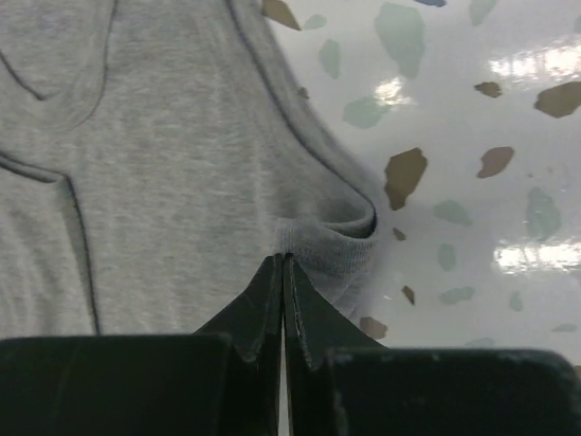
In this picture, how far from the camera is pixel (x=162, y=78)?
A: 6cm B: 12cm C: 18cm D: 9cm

C: 18cm

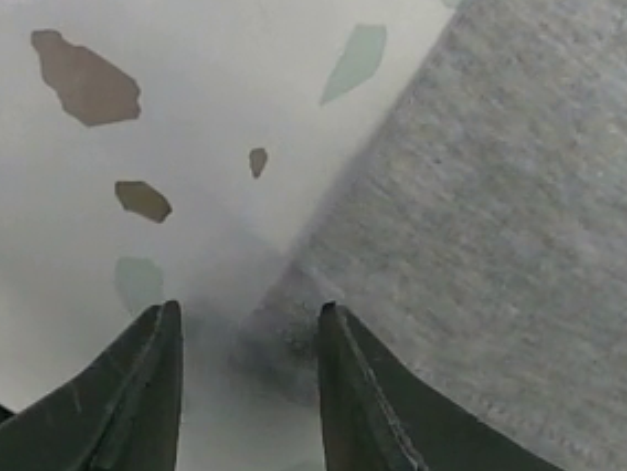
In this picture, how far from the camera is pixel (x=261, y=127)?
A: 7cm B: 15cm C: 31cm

B: 15cm

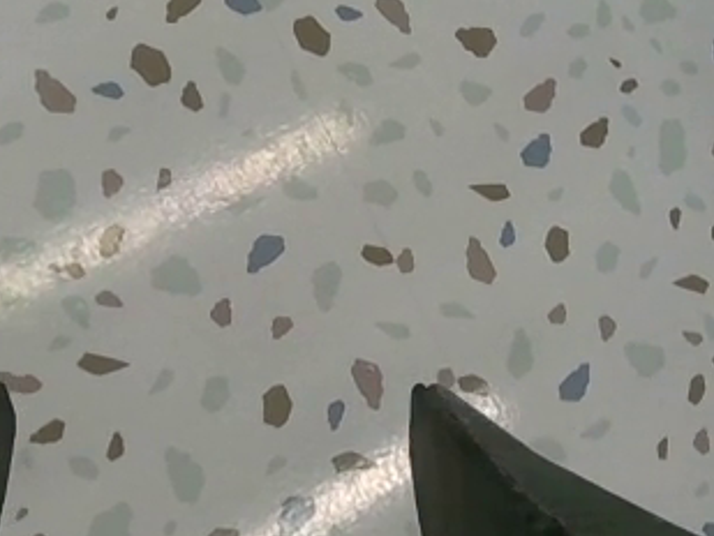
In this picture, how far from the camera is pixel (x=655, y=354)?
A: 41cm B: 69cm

A: 41cm

